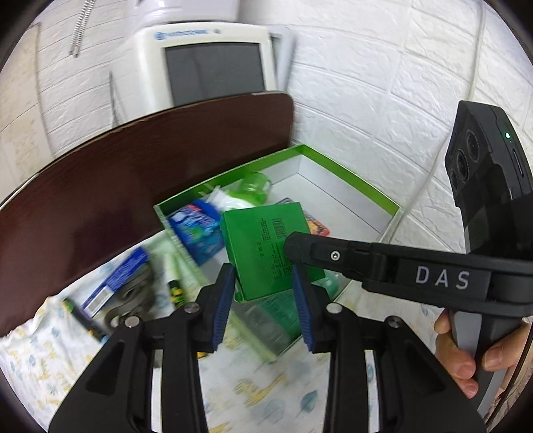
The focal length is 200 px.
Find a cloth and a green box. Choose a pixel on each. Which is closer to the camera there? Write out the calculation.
Cloth: pixel (293, 379), depth ≈ 16.3 cm
Green box: pixel (254, 233), depth ≈ 12.1 cm
Depths: 12.1 < 16.3
Closer: green box
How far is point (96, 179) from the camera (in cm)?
14.9
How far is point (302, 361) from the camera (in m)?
0.18
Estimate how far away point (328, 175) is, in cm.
34.8
